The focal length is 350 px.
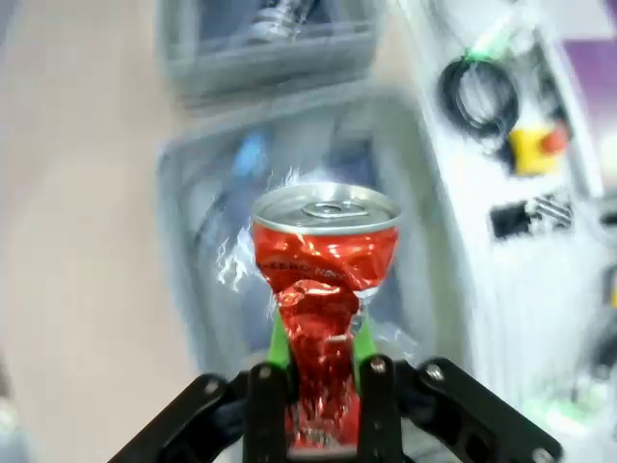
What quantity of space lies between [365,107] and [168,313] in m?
0.281

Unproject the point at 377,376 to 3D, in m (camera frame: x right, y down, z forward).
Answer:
(0.021, 0.043, 0.100)

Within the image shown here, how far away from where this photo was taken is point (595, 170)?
0.484m

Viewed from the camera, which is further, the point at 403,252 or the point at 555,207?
the point at 555,207

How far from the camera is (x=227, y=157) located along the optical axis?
31.9 cm

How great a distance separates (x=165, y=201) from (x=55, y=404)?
1.021ft

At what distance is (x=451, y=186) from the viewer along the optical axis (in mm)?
522

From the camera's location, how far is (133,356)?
1.085ft

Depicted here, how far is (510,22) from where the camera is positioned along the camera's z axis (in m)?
0.455

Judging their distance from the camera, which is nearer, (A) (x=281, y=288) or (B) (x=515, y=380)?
(A) (x=281, y=288)

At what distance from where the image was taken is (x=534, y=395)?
0.503m

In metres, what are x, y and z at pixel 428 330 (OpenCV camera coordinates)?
(0.120, 0.094, 0.329)

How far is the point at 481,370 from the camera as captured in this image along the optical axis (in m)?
0.503

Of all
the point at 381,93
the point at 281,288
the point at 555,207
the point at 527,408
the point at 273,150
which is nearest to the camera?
the point at 281,288

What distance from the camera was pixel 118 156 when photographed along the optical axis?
1.142ft

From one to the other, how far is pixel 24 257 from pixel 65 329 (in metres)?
0.107

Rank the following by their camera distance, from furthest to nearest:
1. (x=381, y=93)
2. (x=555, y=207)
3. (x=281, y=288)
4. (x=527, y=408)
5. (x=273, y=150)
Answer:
(x=527, y=408), (x=555, y=207), (x=273, y=150), (x=381, y=93), (x=281, y=288)

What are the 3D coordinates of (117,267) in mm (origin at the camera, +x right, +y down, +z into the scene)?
(-208, 33, 338)

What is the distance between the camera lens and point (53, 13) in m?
0.355

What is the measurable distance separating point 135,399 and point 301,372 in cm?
31.0

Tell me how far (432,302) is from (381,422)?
10.33 inches

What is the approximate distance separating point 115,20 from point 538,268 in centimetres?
77.2
